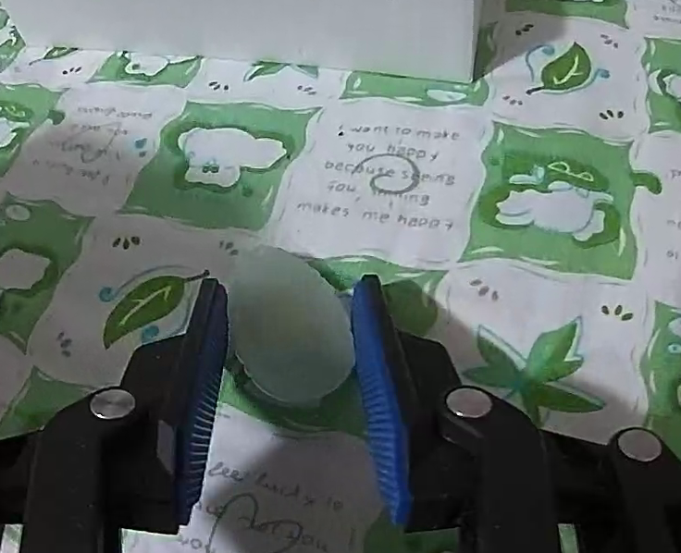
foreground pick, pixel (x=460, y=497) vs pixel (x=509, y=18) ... pixel (x=460, y=497)
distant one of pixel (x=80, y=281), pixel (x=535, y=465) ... pixel (x=80, y=281)
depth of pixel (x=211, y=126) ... 16.2 centimetres
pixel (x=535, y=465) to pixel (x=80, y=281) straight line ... 12.1 centimetres
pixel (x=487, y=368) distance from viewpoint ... 11.9 centimetres
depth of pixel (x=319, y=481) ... 11.3 centimetres
